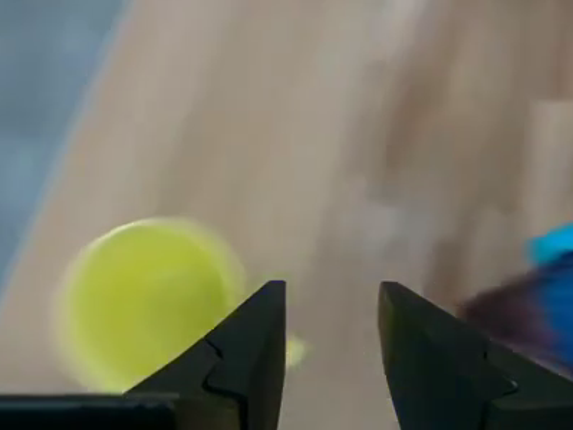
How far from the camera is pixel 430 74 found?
0.53 meters

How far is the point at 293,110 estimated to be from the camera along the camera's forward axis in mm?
358

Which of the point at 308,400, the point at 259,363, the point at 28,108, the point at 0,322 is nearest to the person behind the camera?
the point at 259,363

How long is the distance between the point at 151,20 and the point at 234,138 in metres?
0.12

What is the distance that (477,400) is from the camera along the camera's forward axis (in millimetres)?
59

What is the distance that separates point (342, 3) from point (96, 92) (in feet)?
0.69

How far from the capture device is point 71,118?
1.37m

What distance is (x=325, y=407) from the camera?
0.43 metres

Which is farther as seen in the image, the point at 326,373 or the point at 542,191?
the point at 542,191

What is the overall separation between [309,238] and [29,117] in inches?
47.89

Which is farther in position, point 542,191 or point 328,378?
point 542,191

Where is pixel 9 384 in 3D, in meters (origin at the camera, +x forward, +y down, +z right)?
(0.298, 0.109, -0.178)

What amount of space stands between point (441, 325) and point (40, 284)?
30.3 cm

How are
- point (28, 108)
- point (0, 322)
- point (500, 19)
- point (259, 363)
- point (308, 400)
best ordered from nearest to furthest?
point (259, 363), point (0, 322), point (308, 400), point (500, 19), point (28, 108)

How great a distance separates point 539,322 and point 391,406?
0.537 ft

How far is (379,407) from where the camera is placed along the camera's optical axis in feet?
1.43

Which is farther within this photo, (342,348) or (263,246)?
(342,348)

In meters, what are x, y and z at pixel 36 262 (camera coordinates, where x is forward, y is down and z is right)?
(0.317, 0.032, -0.169)

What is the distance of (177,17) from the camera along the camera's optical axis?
0.37 m

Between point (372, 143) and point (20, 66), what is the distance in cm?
131.8

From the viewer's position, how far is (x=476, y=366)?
0.07 metres

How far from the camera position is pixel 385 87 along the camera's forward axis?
1.722 feet

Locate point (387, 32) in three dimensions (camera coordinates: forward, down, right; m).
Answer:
(0.544, -0.213, 0.118)
